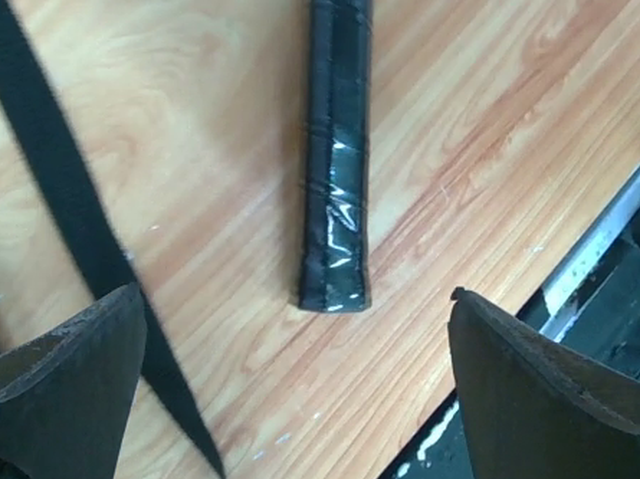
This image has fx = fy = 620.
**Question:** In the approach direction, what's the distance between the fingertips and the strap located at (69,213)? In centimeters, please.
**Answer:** 6.3 cm

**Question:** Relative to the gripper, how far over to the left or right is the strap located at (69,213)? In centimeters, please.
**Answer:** 8.2 cm left

